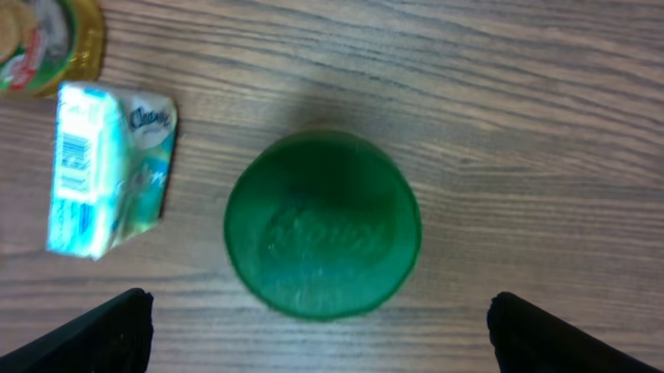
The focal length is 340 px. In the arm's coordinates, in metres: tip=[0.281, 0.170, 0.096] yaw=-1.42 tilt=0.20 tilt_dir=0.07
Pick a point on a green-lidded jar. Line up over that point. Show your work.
Green-lidded jar: pixel (324, 226)
Where the gripper would land: (327, 273)
Error right in the image ≈ -0.001 m
Error up in the image ≈ 0.017 m
Image right, in the arm's axes = (cos(yaw), sin(yaw)) = (cos(-1.42), sin(-1.42)) = (0.150, -0.989)
Image up, in the arm's axes = (-sin(yaw), cos(yaw)) = (0.989, 0.150)
Move = error right * image right + error up * image up = -0.001 * (0.150, -0.989) + 0.017 * (0.989, 0.150) = (0.017, 0.004) m
Target = tip + move = (0.281, 0.170) + (0.017, 0.004) = (0.298, 0.174) m
Length of the move = sqrt(0.017^2 + 0.004^2) = 0.017 m
Already lined up (within 0.02 m)? 0.017 < 0.02, so yes
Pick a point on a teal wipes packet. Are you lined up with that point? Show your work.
Teal wipes packet: pixel (116, 122)
Where the gripper would land: (327, 273)
Error right in the image ≈ -0.088 m
Error up in the image ≈ 0.049 m
Image right, in the arm's axes = (cos(yaw), sin(yaw)) = (cos(-1.42), sin(-1.42)) = (0.150, -0.989)
Image up, in the arm's axes = (-sin(yaw), cos(yaw)) = (0.989, 0.150)
Move = error right * image right + error up * image up = -0.088 * (0.150, -0.989) + 0.049 * (0.989, 0.150) = (0.035, 0.094) m
Target = tip + move = (0.281, 0.170) + (0.035, 0.094) = (0.316, 0.264) m
Length of the move = sqrt(0.035^2 + 0.094^2) = 0.100 m
Lined up (within 0.02 m)? 0.100 >= 0.02, so no
